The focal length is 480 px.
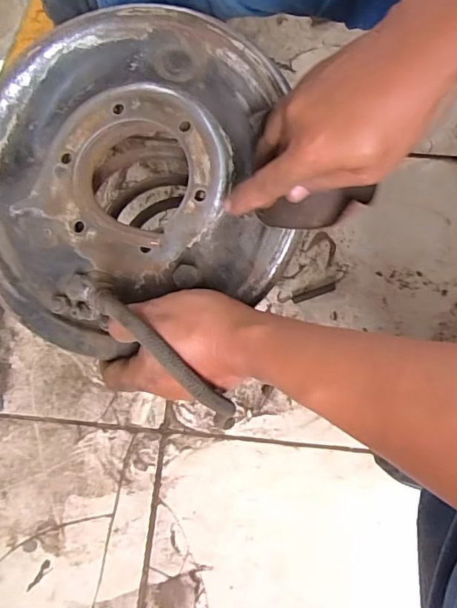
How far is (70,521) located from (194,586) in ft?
0.552

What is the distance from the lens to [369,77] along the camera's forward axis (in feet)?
0.793

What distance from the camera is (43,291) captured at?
38.1 cm

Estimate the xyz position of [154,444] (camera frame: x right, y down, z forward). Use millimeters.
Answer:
(-89, 173, 635)

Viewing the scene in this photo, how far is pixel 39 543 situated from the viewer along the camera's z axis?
638 millimetres

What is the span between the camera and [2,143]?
0.394 metres

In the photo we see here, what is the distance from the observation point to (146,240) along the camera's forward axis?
35.1 cm

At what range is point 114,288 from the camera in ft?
1.213

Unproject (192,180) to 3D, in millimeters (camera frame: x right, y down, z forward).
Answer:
(-27, -96, 365)

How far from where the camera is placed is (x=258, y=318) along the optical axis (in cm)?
30.4

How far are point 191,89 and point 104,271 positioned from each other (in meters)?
0.157

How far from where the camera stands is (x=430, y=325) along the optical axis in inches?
23.79

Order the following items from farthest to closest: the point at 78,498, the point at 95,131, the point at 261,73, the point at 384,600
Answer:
the point at 78,498 → the point at 384,600 → the point at 95,131 → the point at 261,73

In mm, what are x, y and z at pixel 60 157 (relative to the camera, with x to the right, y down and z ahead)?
(-130, -117, 384)

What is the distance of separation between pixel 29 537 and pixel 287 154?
581mm

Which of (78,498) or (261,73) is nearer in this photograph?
(261,73)

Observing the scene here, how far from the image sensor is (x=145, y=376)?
32.9cm

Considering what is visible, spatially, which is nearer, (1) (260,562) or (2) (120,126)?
(2) (120,126)

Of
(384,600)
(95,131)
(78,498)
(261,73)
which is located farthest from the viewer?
(78,498)

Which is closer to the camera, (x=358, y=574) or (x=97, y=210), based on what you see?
(x=97, y=210)

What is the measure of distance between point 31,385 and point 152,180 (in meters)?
0.338

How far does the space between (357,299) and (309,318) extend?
6.9 centimetres

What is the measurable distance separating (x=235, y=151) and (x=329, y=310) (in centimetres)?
31.8
